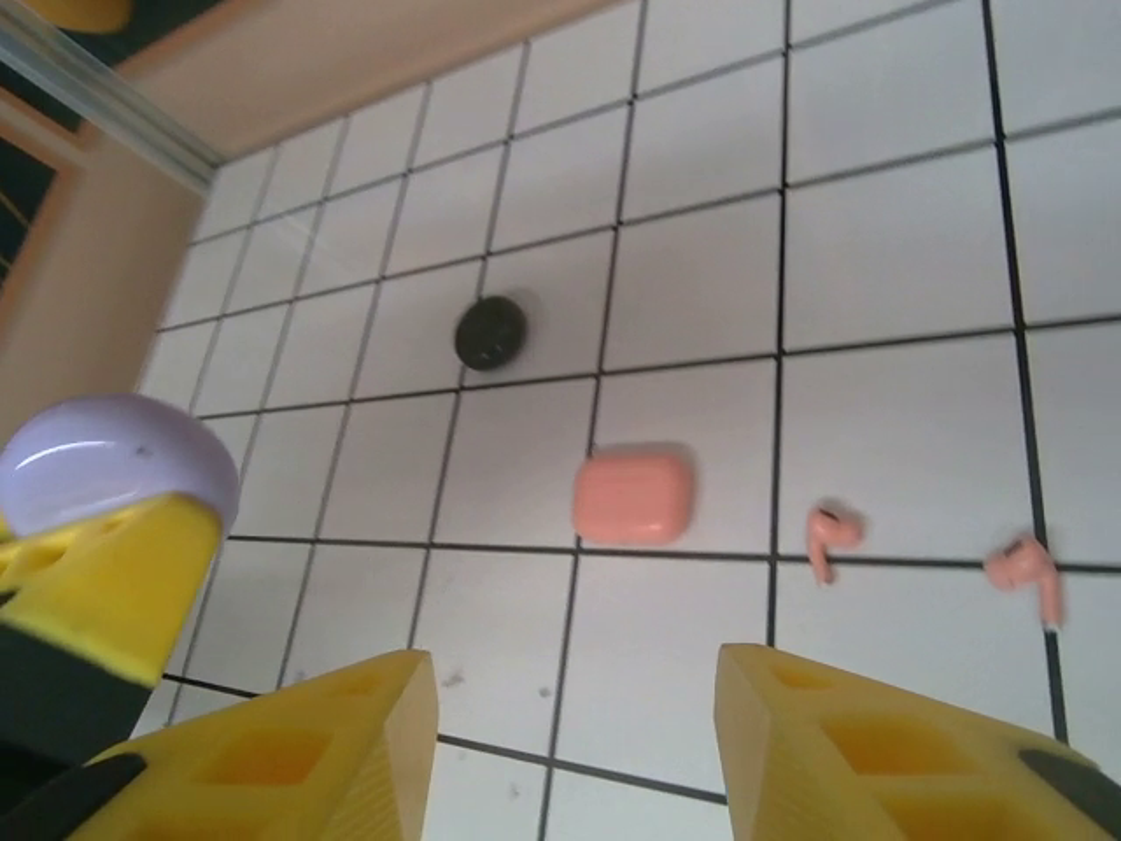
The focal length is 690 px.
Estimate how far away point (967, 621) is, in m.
0.261
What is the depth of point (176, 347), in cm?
64.9
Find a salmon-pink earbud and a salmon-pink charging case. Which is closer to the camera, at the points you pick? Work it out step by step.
Salmon-pink earbud: at (1022, 565), depth ≈ 24.9 cm
Salmon-pink charging case: at (633, 500), depth ≈ 32.8 cm
Compare the depths: 24.9 < 32.8
Closer: salmon-pink earbud
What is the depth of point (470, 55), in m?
0.585
